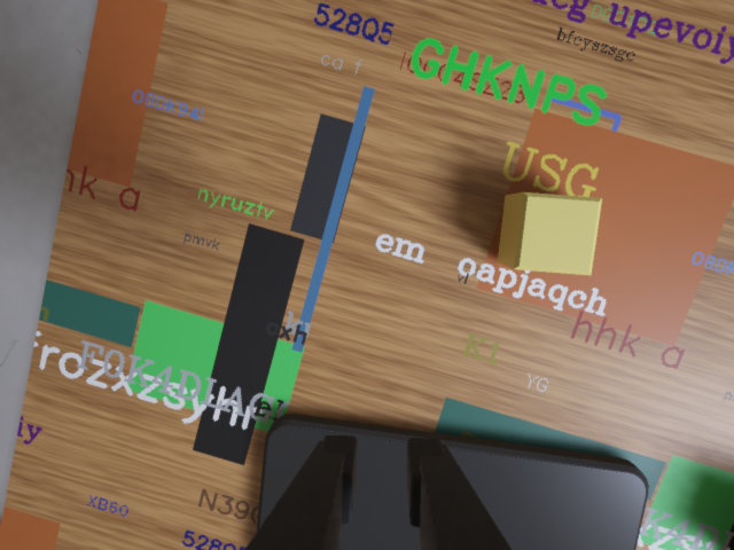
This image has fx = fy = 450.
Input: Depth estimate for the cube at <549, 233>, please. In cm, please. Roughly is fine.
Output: about 14 cm
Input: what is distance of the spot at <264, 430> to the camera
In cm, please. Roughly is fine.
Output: about 17 cm
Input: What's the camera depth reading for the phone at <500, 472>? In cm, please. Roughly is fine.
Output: about 16 cm
